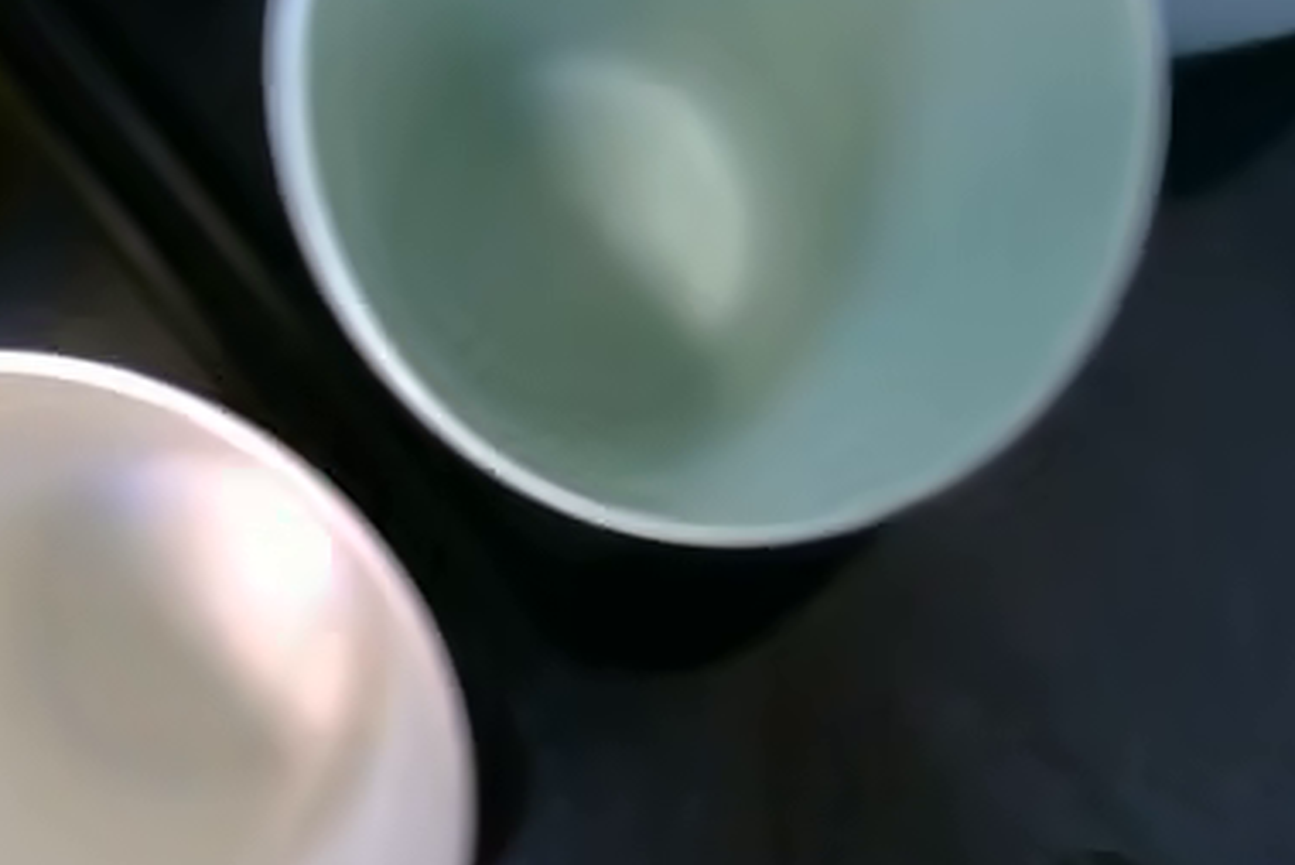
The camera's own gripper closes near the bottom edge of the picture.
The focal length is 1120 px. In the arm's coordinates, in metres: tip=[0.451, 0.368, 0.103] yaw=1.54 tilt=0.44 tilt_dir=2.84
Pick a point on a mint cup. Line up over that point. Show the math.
Mint cup: pixel (719, 121)
Where the gripper would land: (435, 652)
Error right in the image ≈ 0.039 m
Error up in the image ≈ 0.080 m
Image right, in the arm's axes = (cos(yaw), sin(yaw)) = (cos(1.54), sin(1.54)) = (0.031, 1.000)
Image up, in the arm's axes = (-sin(yaw), cos(yaw)) = (-1.000, 0.031)
Move = error right × image right + error up × image up = 0.039 × (0.031, 1.000) + 0.080 × (-1.000, 0.031) = (-0.079, 0.041) m
Goal = tip + move = (0.451, 0.368) + (-0.079, 0.041) = (0.372, 0.409) m
Distance to move = √((-0.079)² + 0.041²) = 0.089 m
Lined up before moving (within 0.02 m)? 0.089 ≥ 0.02, so no
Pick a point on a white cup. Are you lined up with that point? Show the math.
White cup: pixel (189, 706)
Where the gripper would land: (435, 652)
Error right in the image ≈ -0.037 m
Error up in the image ≈ -0.008 m
Image right, in the arm's axes = (cos(yaw), sin(yaw)) = (cos(1.54), sin(1.54)) = (0.031, 1.000)
Image up, in the arm's axes = (-sin(yaw), cos(yaw)) = (-1.000, 0.031)
Move = error right × image right + error up × image up = -0.037 × (0.031, 1.000) + (-0.008) × (-1.000, 0.031) = (0.007, -0.037) m
Goal = tip + move = (0.451, 0.368) + (0.007, -0.037) = (0.458, 0.331) m
Distance to move = √(0.007² + (-0.037)²) = 0.038 m
Lined up (within 0.02 m)? 0.038 ≥ 0.02, so no
